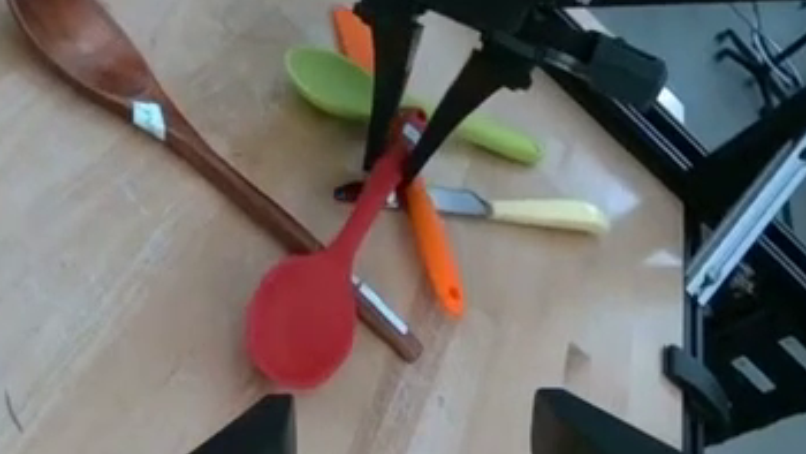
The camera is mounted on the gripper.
Prompt: Should the robot shift its gripper right or left to make more space between the gripper and the red spoon at <300, 312>?
Response: Right

Prompt: The wooden spoon at <65, 21> is where the red spoon at <300, 312> has to end up. Which way does it move, left or right?
Response: Left

Prompt: What lateral direction should the gripper take to approach the orange handle at <434, 247>?
Response: Right

